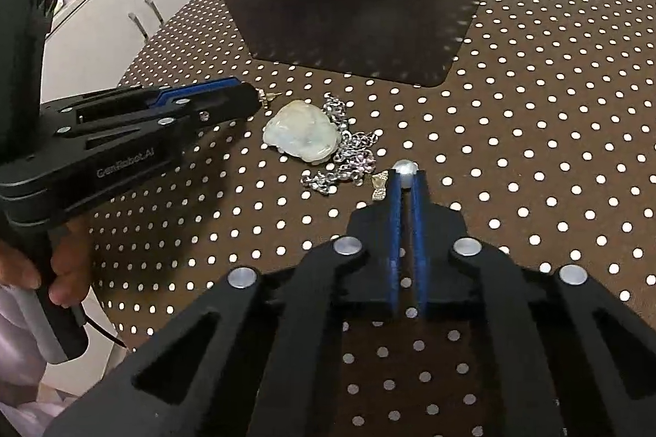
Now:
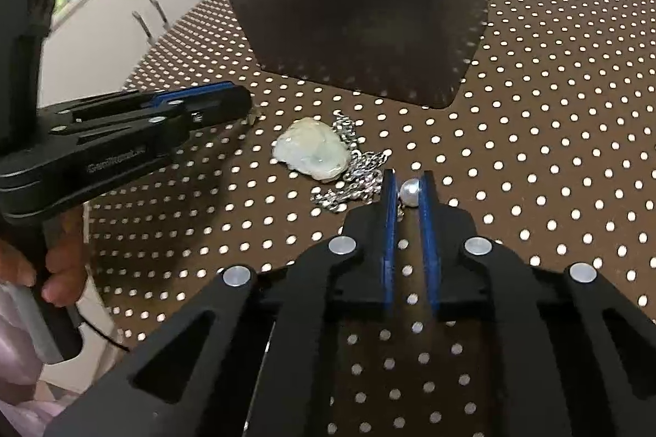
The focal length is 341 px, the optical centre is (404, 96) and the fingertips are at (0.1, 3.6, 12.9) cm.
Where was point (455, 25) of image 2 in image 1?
[446, 3]
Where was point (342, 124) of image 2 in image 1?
[332, 106]
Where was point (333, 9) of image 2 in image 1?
out of view
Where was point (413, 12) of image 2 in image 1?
out of view
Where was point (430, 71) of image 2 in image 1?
[421, 50]
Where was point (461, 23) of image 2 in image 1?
[452, 1]
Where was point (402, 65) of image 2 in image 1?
[393, 45]
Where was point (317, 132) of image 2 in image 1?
[307, 114]
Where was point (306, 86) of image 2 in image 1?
[297, 71]
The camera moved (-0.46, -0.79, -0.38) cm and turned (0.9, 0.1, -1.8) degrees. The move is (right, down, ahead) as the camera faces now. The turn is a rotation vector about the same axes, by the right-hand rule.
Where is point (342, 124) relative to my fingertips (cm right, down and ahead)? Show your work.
Match in image 1: (332, 106)
Lens distortion: small
Corrected for the turn = (332, 106) rotated by (-0.9, -0.1, 1.8) degrees = (331, 109)
Parallax in y = 109 - 124 = -15 px
Pixels from centre = 109 - 96 = 13 px
Depth = (focal length * move down - pixels from centre * move ahead) / parallax = (341 * (-0.79) - 13 * (-0.38)) / (-15) = (-269.39 - (-4.94)) / (-15) = -264.45 / (-15) = 17.6 cm
Right of the camera = (x - centre x) * depth / focal length = (342 - 404) * 17.6 / 341 = -3.2 cm
Down from the camera = (y - centre y) * depth / focal length = (124 - 96) * 17.6 / 341 = 1.4 cm
From the fingertips = (right, down, depth) - fingertips = (-3.2, 1.4, 17.6) - (0.1, 3.6, 12.9) = (-3.3, -2.2, 4.7) cm
Between the fingers? no
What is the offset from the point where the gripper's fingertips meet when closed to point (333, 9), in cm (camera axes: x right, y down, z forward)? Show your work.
Match in image 1: out of view, so can't triangulate
Depth by eye: about 15.8 cm
Right of the camera: about -3.4 cm
Down from the camera: about -4.2 cm
From the fingertips = (right, down, depth) - fingertips = (-3.4, -4.2, 15.8) - (0.1, 3.6, 12.9) = (-3.5, -7.8, 2.9) cm
Between the fingers? no
